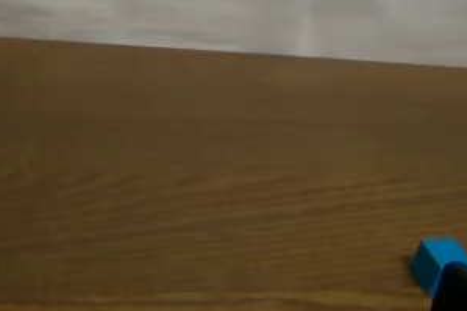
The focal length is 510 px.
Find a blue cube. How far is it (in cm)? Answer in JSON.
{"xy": [439, 250], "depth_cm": 34.0}
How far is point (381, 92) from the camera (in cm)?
61.9
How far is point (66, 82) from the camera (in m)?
0.542
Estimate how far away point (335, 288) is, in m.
0.335
